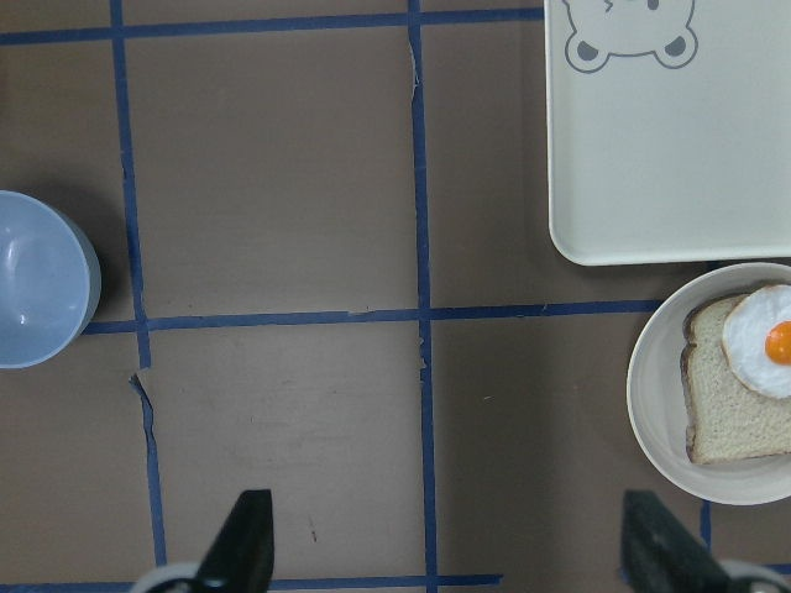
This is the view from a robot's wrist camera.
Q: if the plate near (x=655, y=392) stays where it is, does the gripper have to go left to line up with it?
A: nope
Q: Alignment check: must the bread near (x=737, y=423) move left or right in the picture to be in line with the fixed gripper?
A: left
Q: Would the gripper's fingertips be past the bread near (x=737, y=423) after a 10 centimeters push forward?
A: nope
